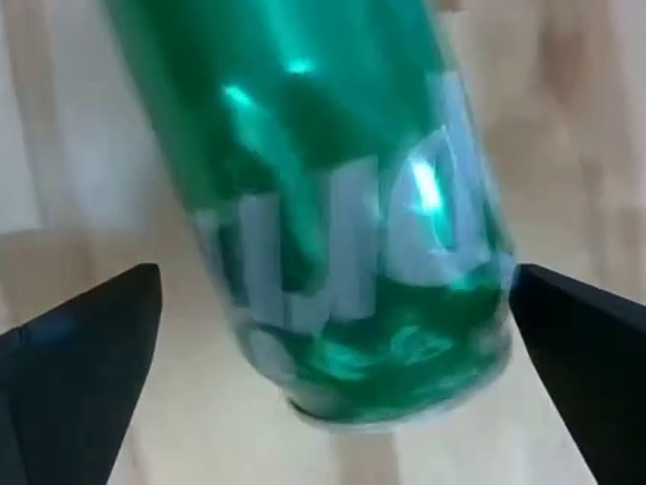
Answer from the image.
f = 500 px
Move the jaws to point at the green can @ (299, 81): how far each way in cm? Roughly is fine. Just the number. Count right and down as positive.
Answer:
[-1, -5]
